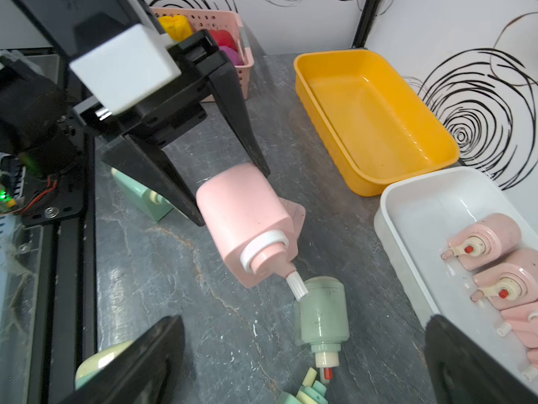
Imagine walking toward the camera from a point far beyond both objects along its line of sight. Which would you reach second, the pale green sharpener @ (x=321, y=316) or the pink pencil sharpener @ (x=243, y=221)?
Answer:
the pink pencil sharpener
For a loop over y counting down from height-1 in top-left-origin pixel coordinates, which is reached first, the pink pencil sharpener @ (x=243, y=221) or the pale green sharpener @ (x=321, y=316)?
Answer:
the pale green sharpener
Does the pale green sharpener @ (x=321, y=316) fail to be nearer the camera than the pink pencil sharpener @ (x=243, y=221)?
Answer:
yes
